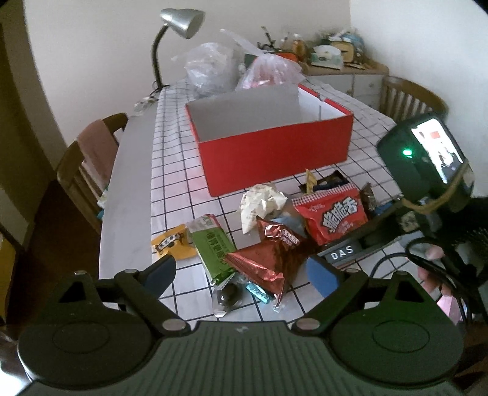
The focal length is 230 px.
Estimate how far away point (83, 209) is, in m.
0.653
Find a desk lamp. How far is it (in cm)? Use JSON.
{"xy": [185, 21], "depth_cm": 63.4}
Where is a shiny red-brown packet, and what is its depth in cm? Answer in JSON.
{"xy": [271, 263], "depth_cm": 23.7}
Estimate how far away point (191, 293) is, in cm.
26.9
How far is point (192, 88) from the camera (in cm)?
78.8
